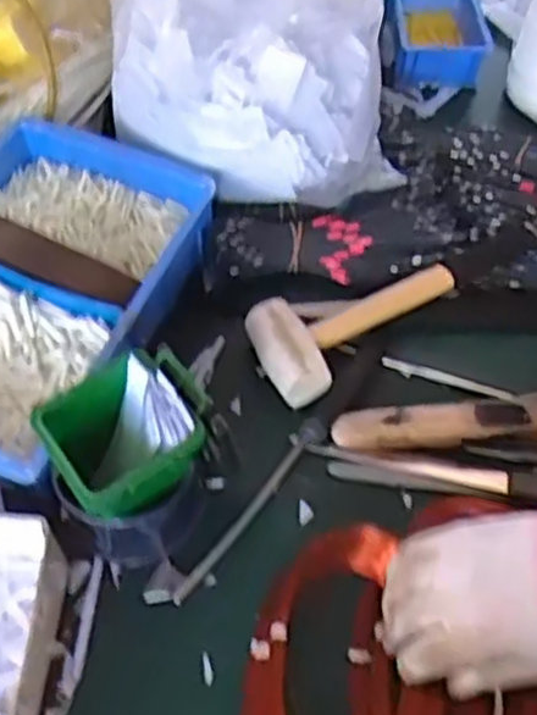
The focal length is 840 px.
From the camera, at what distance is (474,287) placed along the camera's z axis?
73.5cm

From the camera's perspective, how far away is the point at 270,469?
0.657 metres

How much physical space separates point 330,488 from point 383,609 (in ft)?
0.332

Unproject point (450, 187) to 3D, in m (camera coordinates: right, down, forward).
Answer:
(0.175, -0.163, 0.790)

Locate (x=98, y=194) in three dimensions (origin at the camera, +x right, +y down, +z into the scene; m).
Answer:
(-0.149, -0.143, 0.722)

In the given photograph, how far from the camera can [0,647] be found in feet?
1.805

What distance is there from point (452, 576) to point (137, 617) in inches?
8.50

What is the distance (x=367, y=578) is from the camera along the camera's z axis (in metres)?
0.596

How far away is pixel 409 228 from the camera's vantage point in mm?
718

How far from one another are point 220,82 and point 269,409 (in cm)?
26.2

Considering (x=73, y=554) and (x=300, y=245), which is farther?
(x=300, y=245)

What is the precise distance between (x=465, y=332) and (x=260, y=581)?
0.266 metres

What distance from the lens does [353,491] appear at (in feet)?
2.106

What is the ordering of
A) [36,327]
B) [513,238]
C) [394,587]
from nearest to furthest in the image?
1. [394,587]
2. [36,327]
3. [513,238]

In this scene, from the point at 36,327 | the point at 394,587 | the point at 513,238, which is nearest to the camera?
the point at 394,587

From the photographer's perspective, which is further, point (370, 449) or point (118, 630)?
point (370, 449)

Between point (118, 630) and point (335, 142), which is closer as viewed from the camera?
point (118, 630)

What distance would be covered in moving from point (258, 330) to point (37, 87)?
0.320 meters

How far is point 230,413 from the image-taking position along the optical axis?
26.59 inches

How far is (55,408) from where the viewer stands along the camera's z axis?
541 millimetres

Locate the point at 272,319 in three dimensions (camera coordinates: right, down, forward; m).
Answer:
(0.003, -0.031, 0.664)

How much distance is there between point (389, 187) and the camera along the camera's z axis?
2.420 ft

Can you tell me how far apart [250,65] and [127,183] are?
160mm
